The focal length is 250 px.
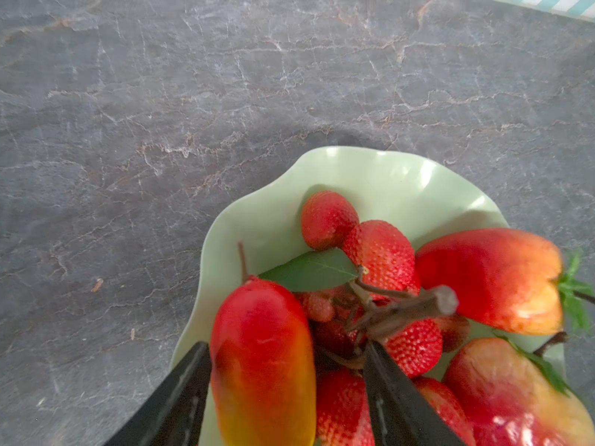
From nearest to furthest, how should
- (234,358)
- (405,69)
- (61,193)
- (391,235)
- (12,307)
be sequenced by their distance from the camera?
(234,358) < (391,235) < (12,307) < (61,193) < (405,69)

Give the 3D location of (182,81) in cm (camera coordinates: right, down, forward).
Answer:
(-10.1, -11.6, 21.1)

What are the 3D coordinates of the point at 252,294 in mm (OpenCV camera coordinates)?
(-19, 28, 105)

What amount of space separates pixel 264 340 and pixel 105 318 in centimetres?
13.5

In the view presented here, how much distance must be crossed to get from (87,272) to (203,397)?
0.14m

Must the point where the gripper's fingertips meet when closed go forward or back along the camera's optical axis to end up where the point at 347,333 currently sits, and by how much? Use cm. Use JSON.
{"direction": "forward", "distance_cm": 3.5}

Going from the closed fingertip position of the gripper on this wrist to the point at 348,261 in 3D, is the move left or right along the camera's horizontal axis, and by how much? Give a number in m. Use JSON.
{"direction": "right", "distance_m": 0.031}

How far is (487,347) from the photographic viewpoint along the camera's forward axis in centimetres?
14.3

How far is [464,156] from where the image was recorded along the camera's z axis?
0.27m

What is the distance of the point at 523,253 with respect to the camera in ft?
0.45

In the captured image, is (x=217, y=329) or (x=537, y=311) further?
(x=537, y=311)

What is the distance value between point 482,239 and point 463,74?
0.24 m

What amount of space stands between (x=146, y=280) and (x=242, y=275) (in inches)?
3.17

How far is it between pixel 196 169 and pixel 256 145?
0.05 m

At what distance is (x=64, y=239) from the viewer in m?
0.17

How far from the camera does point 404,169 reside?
6.77 inches

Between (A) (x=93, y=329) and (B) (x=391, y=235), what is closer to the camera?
(B) (x=391, y=235)

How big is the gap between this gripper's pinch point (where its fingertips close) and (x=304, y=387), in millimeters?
15

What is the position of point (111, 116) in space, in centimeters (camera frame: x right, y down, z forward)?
(-14.9, -8.0, 19.0)

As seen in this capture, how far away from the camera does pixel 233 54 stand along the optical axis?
0.23 meters

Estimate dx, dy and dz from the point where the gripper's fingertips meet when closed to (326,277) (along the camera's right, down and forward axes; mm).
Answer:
(20, -23, 30)

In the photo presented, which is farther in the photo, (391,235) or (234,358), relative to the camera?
(391,235)

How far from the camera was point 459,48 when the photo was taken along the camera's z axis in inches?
11.99

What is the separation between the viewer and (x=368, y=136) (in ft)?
0.80

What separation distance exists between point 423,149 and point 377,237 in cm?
17.6

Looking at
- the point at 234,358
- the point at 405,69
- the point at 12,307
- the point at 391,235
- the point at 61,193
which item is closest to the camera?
the point at 234,358

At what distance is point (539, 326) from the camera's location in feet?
0.45
